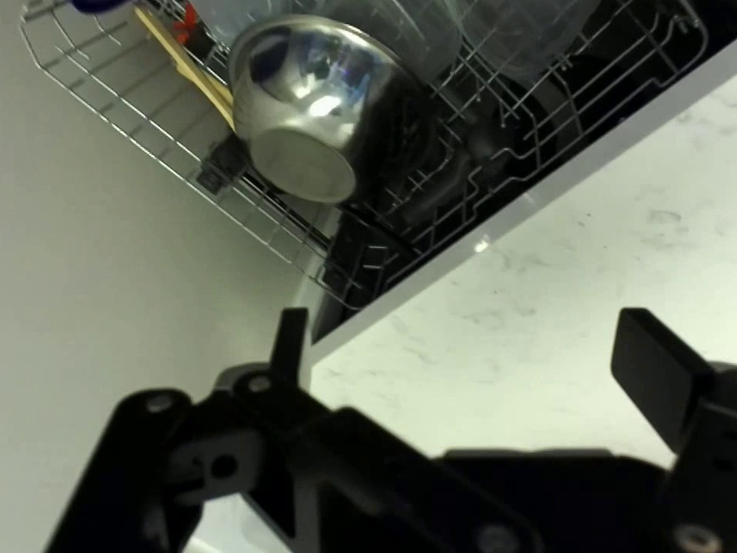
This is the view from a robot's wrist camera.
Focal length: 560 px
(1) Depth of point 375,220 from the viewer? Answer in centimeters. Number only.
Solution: 87
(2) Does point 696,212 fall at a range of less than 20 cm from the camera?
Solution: nope
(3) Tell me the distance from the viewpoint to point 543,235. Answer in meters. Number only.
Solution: 0.42
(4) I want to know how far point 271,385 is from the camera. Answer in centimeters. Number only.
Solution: 11
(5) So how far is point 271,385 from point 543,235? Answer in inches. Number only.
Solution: 14
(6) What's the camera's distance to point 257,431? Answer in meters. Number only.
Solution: 0.11
